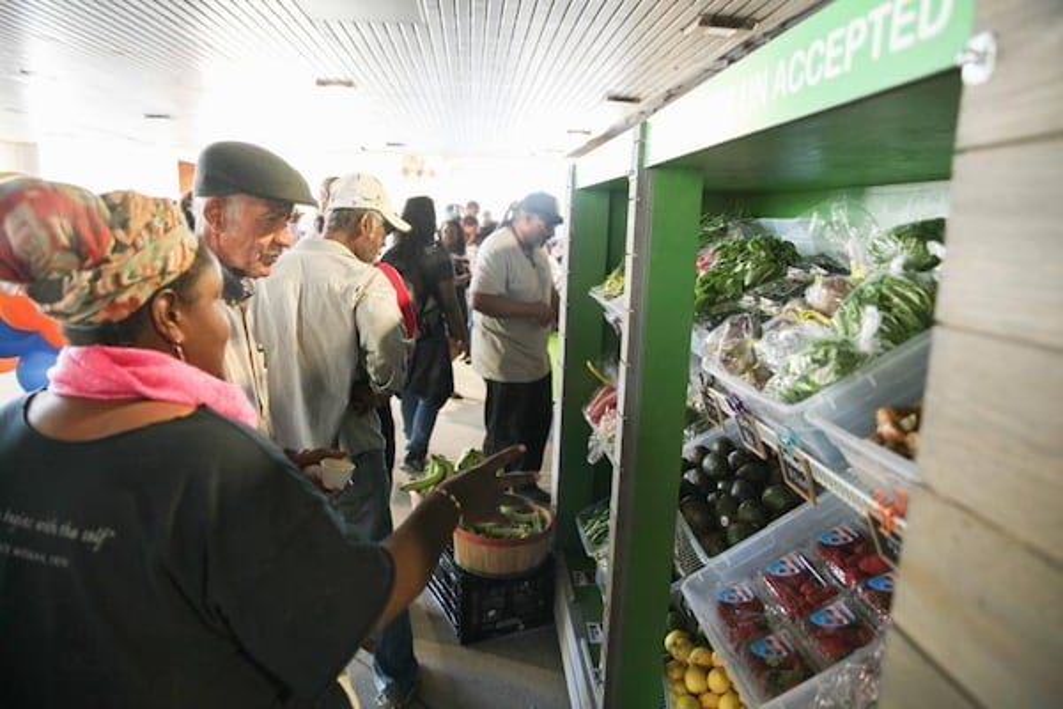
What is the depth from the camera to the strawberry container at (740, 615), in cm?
158.8
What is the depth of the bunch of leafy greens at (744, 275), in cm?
188.0
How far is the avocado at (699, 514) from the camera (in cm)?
197.2
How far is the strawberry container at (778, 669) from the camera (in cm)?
144.6
